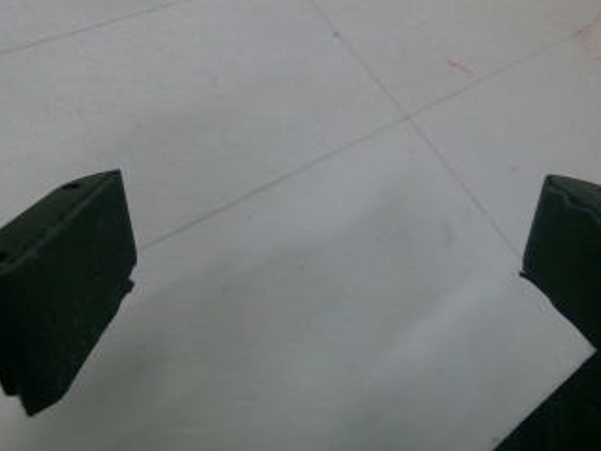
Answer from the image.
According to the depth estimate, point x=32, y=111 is 0.140 meters from the camera.
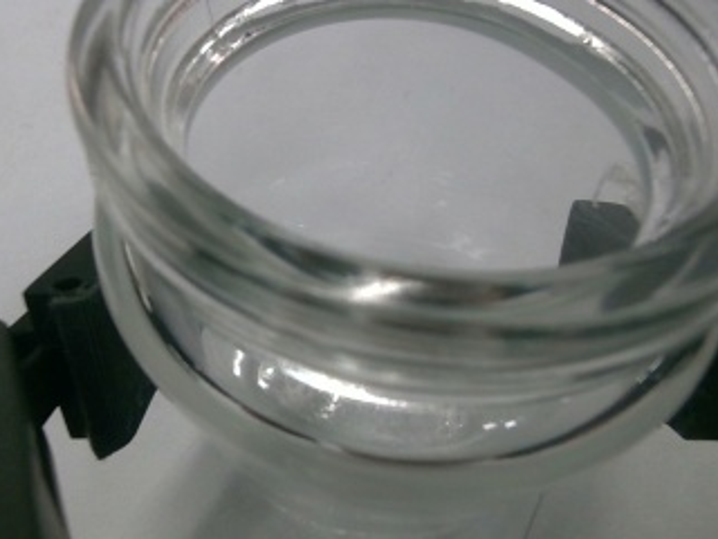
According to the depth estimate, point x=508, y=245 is 0.160 meters from the camera.
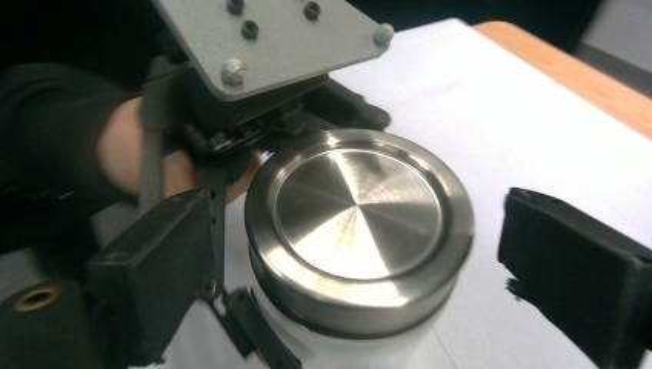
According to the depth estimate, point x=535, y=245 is 0.084 meters from the camera.
